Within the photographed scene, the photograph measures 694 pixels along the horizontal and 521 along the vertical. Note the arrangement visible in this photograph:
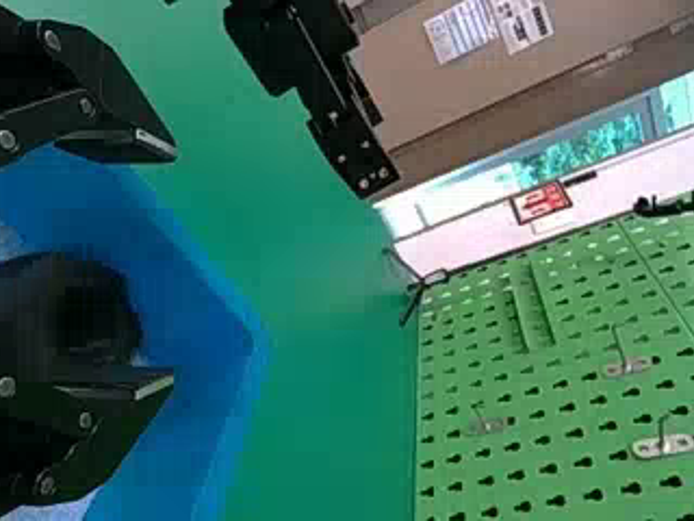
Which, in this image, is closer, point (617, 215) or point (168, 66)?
point (168, 66)

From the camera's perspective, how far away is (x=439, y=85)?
2458 millimetres

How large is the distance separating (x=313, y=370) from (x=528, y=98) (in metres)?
2.255

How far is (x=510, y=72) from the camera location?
2357mm

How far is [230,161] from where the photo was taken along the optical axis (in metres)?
0.666

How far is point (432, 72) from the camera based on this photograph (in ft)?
7.983

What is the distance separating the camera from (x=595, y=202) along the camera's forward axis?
4.320 ft

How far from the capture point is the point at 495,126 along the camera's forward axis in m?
2.503

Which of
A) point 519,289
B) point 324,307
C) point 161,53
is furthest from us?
point 519,289

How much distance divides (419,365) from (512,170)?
319.1 cm

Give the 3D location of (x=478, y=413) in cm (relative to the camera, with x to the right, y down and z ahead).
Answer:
(23.6, 27.5, 82.4)

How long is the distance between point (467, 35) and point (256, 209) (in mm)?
2084

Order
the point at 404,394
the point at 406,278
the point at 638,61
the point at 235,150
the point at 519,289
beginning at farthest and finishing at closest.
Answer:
the point at 638,61 → the point at 406,278 → the point at 519,289 → the point at 404,394 → the point at 235,150

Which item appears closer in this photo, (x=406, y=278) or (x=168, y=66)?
(x=168, y=66)

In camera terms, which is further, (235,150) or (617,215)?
(617,215)

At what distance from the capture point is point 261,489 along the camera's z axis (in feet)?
1.535

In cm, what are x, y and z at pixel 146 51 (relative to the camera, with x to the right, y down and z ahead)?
(-24.7, -25.8, 59.2)

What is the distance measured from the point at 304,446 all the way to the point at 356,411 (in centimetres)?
15.6

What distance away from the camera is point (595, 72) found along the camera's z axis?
7.459ft

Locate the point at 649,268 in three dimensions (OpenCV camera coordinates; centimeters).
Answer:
(59.2, 1.5, 87.7)

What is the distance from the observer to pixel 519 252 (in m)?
1.115

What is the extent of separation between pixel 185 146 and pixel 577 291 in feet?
2.539

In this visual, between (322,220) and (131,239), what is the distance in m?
0.546
